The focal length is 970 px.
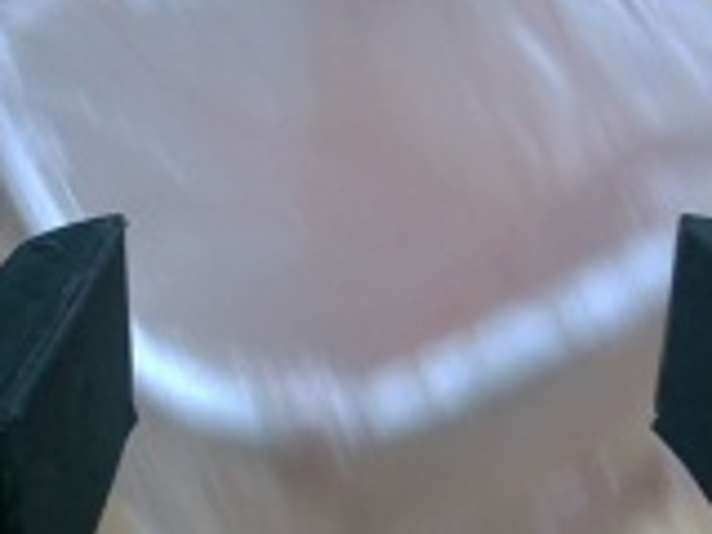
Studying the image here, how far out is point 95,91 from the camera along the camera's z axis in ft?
0.649

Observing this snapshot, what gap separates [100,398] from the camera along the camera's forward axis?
0.291ft

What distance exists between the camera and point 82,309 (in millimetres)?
85

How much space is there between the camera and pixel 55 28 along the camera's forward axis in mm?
195

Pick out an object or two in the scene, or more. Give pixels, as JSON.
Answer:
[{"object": "blurred tub", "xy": [380, 242]}]

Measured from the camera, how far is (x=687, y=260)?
98 millimetres

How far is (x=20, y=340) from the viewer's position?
0.077 metres

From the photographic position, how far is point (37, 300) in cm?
8.4

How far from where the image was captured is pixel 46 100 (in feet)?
0.622
